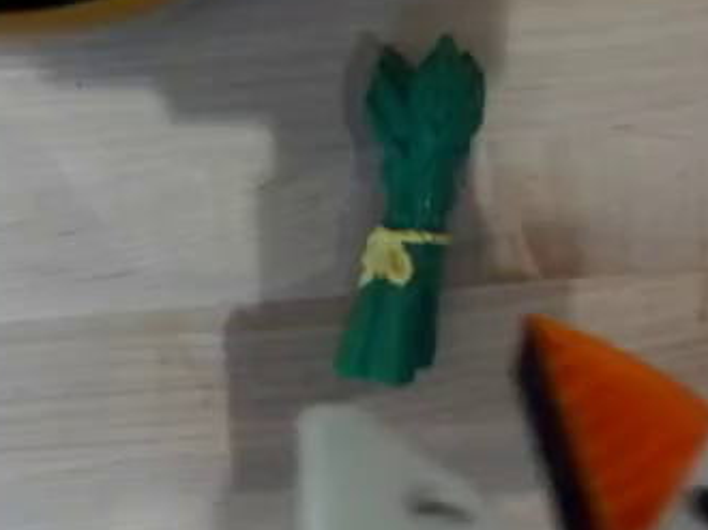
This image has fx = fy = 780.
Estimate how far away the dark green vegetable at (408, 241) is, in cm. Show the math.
True span ≈ 9.6 cm
Edges: (392, 385), (431, 46)
Span in pixels = sqrt((431 - 392)^2 + (385 - 46)^2) = 341 px
Depth = focal length * true span / span in pixels = 780 * 9.6 / 341 = 22.0 cm
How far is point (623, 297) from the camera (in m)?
0.259
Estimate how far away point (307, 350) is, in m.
0.250
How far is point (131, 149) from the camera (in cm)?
22.9
